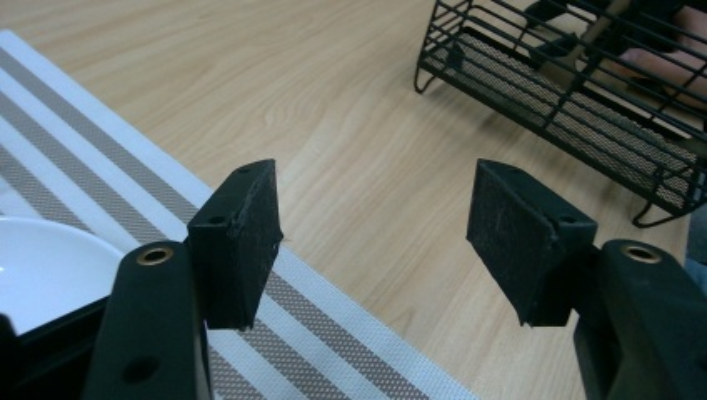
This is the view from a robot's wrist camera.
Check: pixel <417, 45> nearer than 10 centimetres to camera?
No
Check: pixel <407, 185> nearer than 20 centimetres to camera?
No
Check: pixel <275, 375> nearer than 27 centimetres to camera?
Yes
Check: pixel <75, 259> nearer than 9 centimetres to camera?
No
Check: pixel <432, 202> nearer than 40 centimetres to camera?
Yes
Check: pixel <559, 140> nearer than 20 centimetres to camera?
No
